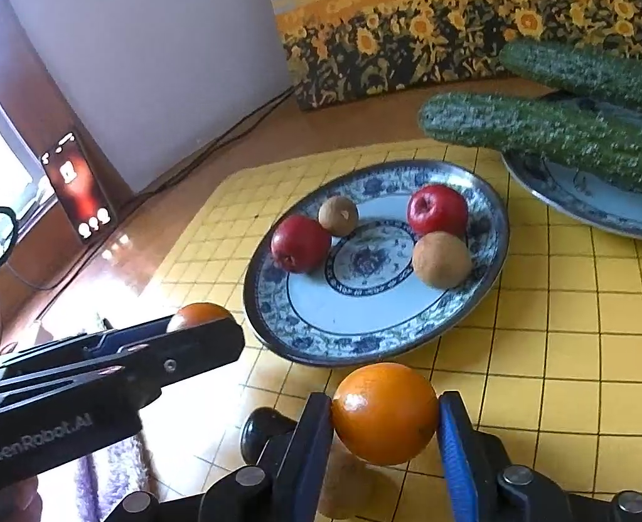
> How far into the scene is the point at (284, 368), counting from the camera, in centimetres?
19.0
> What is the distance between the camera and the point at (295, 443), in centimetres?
9.0
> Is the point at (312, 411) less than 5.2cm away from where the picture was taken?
nope
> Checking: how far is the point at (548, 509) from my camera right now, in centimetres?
5.4
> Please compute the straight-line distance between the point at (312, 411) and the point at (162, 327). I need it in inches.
4.0
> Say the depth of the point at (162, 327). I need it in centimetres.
17.4
